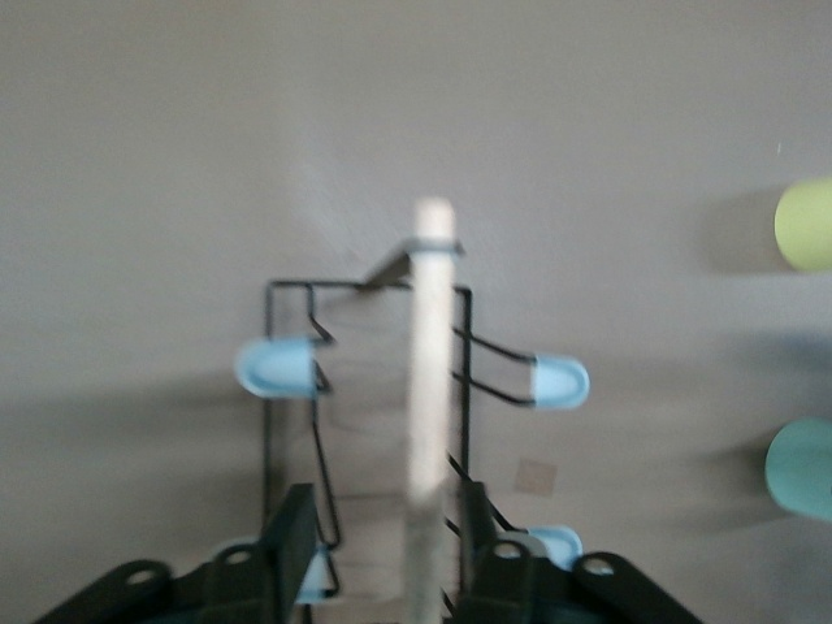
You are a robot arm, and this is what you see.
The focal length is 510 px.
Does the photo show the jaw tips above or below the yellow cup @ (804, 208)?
In the photo, the jaw tips are below the yellow cup @ (804, 208).
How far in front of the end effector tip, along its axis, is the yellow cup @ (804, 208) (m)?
About 0.231 meters along the axis.
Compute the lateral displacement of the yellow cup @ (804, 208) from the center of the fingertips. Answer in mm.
Close to 305 millimeters to the right.
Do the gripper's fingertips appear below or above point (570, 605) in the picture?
The gripper's fingertips appear above point (570, 605) in the picture.
